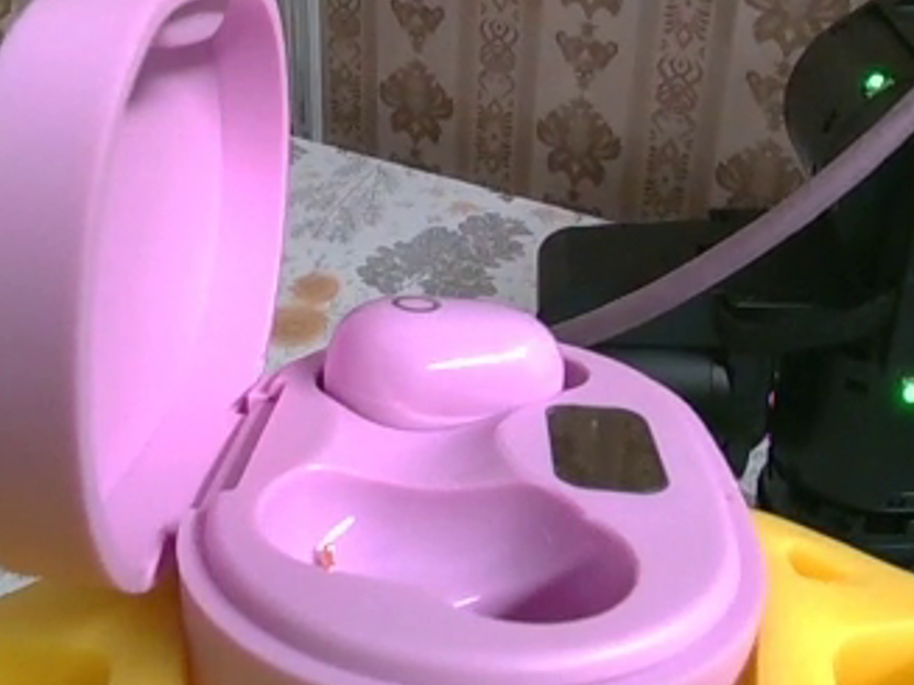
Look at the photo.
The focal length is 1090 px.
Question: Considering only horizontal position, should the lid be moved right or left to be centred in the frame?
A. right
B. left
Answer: A.

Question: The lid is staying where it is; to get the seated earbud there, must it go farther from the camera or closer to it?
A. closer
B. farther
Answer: A.

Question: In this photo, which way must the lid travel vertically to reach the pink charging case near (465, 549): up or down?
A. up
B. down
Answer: B.

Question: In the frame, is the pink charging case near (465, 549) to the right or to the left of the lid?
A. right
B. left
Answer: A.

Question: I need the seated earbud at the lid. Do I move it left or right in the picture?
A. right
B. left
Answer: B.

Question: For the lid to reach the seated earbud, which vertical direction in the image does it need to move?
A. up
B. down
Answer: B.

